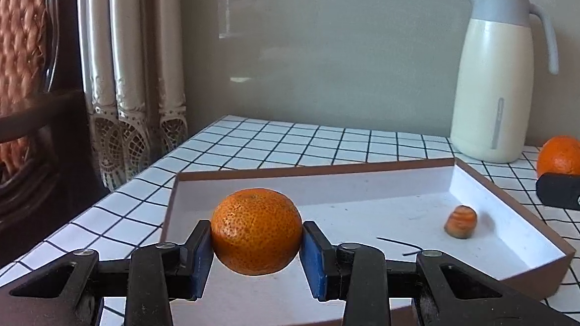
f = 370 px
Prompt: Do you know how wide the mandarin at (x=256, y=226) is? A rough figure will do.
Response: about 3 cm

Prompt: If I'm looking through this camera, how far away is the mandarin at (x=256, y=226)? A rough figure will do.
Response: about 13 cm

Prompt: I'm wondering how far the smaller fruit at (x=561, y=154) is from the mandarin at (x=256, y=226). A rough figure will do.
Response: about 18 cm

